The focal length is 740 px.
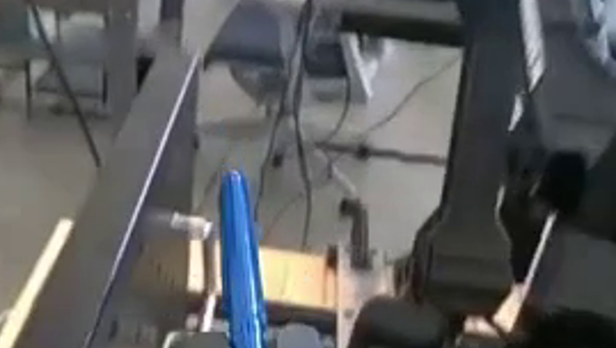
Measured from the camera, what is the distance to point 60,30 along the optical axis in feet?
7.65

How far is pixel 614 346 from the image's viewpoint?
32.7cm

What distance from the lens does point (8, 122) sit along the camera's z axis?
9.009ft

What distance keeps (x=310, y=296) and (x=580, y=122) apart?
1.333 feet

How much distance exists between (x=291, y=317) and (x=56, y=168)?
199.3 cm

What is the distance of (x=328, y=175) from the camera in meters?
2.55

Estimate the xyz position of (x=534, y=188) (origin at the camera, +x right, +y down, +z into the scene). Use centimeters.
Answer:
(12.0, 0.9, 42.3)

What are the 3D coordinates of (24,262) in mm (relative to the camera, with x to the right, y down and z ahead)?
(-841, 258, 2087)

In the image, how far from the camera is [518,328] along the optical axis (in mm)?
341

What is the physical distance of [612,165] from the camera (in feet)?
1.20

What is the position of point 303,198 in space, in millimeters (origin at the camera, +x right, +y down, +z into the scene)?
(-24, 80, 2416)

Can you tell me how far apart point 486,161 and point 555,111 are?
0.20 meters

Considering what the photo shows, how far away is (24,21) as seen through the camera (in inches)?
90.39

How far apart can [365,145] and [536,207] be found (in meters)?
2.40

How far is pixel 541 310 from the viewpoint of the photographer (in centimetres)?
32.8

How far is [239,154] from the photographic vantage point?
2.53 metres

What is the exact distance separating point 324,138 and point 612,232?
236.8 centimetres
